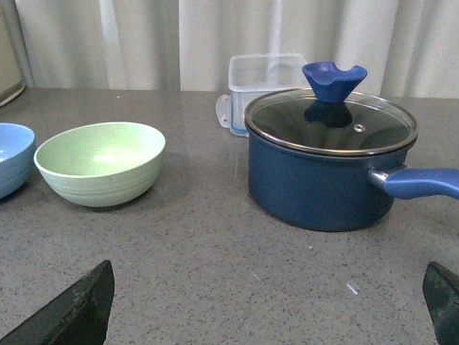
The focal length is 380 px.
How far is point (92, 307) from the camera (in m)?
0.085
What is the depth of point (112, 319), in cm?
27.6
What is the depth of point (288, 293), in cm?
29.7
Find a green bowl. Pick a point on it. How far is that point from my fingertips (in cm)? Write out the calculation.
Where the fingertips would meet: pixel (259, 271), depth ~ 10.0 cm
Green bowl: pixel (98, 165), depth ~ 44.7 cm
Forward = object depth - fingertip depth = 44.7 - 10.0 = 34.7 cm
Right of the fingertips ~ -16.4 cm
Down from the fingertips ~ -4.8 cm
Straight-line distance = sqrt(forward**2 + right**2 + down**2) = sqrt(34.7**2 + (-16.4)**2 + (-4.8)**2) = 38.7 cm
